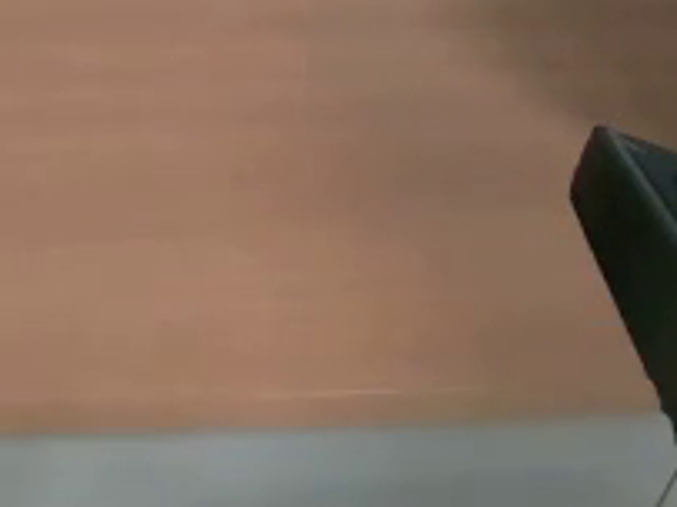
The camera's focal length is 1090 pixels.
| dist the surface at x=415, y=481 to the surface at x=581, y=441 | 58 millimeters |
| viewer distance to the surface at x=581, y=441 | 395 millimeters |
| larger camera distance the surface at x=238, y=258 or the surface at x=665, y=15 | the surface at x=665, y=15 |
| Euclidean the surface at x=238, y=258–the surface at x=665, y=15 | 290 millimeters |
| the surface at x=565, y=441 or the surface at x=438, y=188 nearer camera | the surface at x=565, y=441 |
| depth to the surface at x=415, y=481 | 404 millimeters |
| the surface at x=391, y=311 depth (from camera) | 404 millimeters |
